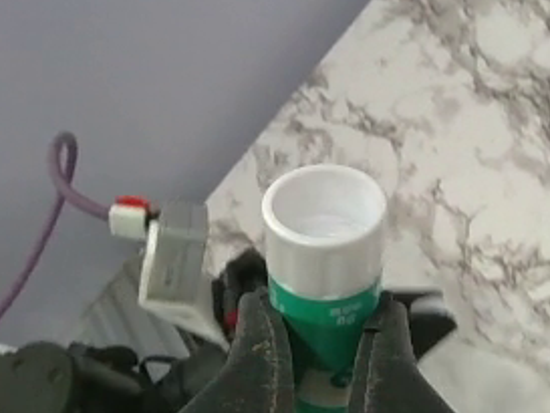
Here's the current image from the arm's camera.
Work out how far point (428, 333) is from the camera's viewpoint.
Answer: 437 mm.
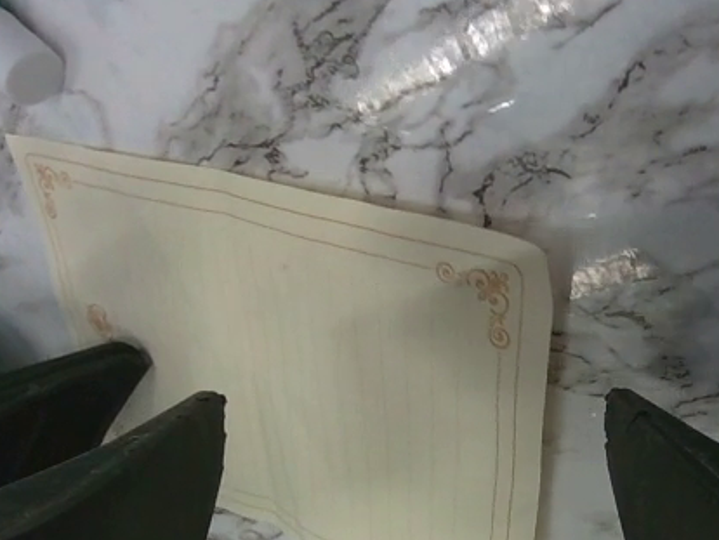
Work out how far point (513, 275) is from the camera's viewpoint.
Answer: 162 mm.
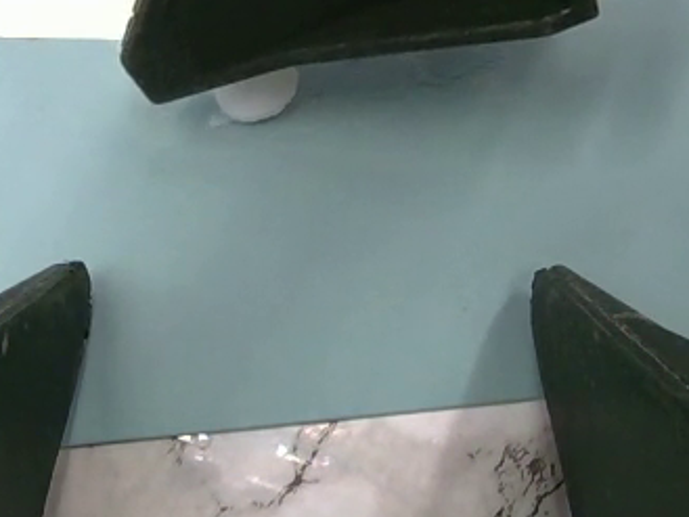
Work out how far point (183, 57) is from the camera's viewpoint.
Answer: 140 mm.
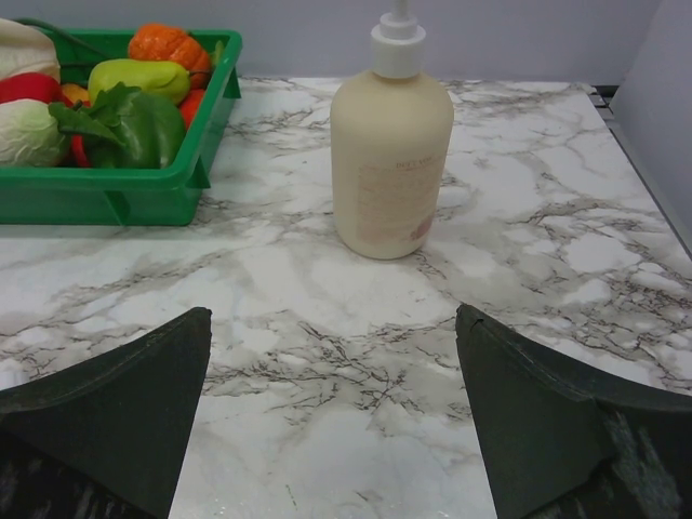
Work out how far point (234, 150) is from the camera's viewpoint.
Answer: 415 mm.
